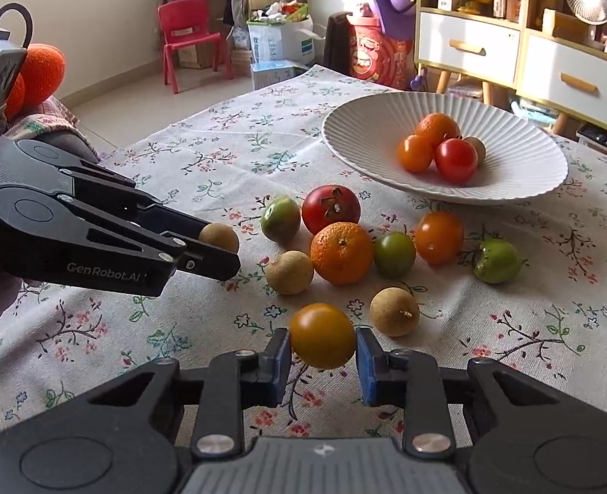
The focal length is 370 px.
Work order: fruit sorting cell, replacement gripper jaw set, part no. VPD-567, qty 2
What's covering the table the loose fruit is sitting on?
The table is covered with a light cloth printed with small flowers and leaves.

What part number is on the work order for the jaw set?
The part number for the jaw set is VPD-567.

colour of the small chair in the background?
Red

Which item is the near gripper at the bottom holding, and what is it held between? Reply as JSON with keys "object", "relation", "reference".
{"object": "small round orange-yellow fruit", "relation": "between", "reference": "near gripper's jaws"}

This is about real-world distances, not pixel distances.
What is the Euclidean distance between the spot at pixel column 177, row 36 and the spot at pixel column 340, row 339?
1.662 m.

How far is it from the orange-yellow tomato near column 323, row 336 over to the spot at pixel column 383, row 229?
0.098 m.

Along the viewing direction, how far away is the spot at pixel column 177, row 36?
1.350 m.

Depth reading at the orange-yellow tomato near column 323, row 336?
0.113 m.

